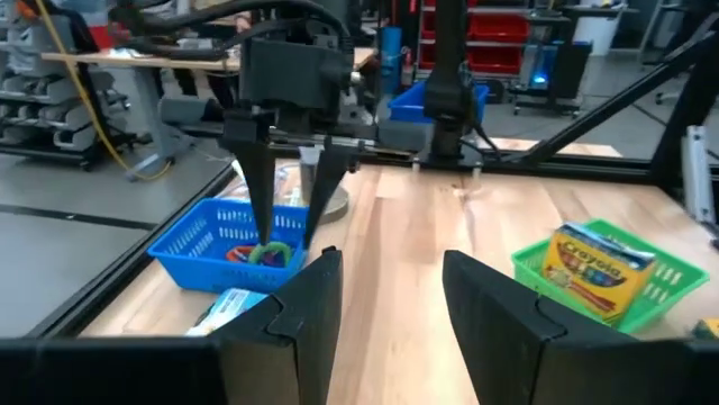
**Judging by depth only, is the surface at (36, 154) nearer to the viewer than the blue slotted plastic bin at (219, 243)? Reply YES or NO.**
NO

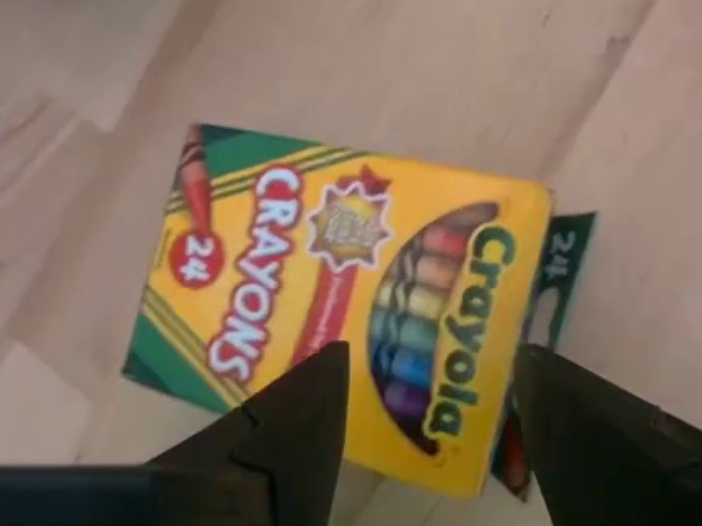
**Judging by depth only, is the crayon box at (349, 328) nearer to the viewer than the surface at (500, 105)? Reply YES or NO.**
YES

